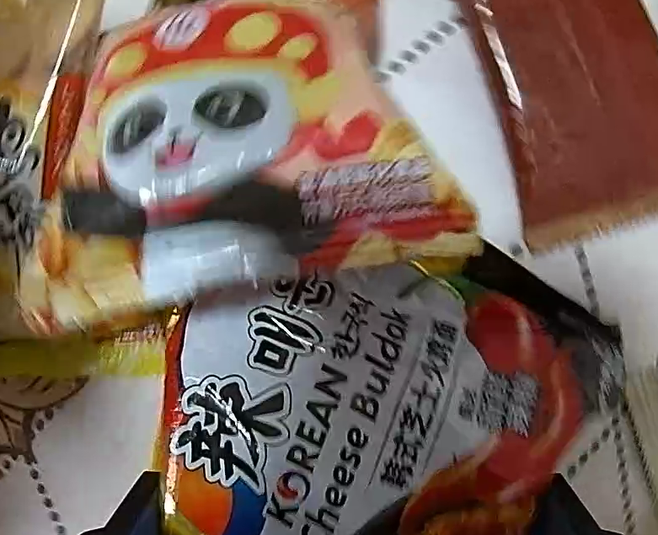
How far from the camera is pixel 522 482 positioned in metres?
0.087

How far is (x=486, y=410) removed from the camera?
90 millimetres

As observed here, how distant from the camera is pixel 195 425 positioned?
0.286 ft

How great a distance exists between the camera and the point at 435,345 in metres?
0.096

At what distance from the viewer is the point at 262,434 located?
0.087m

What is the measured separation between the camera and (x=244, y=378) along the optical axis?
0.093m

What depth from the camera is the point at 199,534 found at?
8.2cm

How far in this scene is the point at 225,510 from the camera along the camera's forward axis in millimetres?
82
